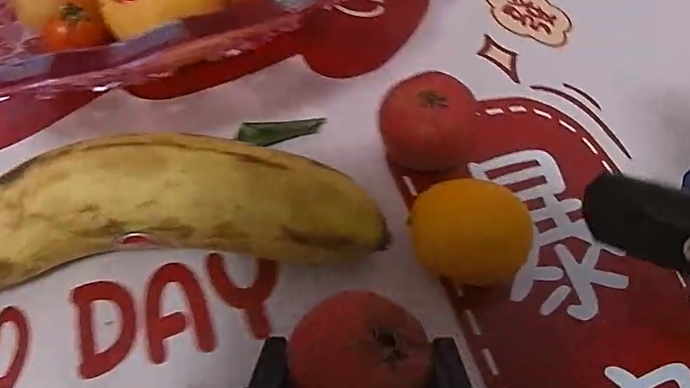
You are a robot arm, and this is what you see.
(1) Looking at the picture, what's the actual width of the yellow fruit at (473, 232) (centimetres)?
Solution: 3.6 cm
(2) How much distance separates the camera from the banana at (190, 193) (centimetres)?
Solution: 13.2 cm
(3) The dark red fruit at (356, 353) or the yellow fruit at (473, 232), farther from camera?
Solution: the yellow fruit
